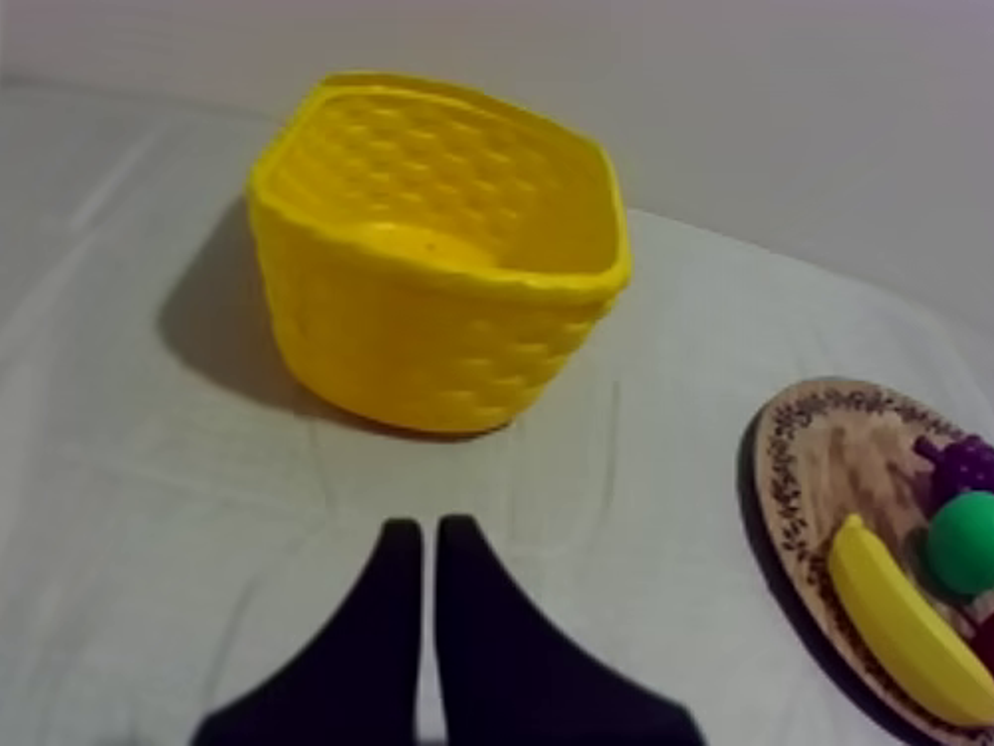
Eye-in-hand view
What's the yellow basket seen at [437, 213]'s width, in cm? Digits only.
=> 17
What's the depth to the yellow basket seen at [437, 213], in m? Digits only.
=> 0.55
